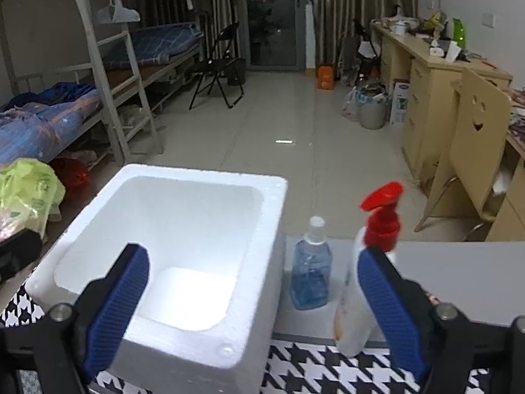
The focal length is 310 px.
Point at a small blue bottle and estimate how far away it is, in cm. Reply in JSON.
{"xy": [310, 276], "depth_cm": 30.7}
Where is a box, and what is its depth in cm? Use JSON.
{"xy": [170, 174], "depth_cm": 29.8}
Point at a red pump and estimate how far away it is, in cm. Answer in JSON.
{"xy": [381, 230], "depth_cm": 21.2}
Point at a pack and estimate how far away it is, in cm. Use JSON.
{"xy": [13, 210], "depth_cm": 13.6}
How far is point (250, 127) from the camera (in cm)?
250.5
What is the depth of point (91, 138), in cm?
225.6
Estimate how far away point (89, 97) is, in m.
1.66
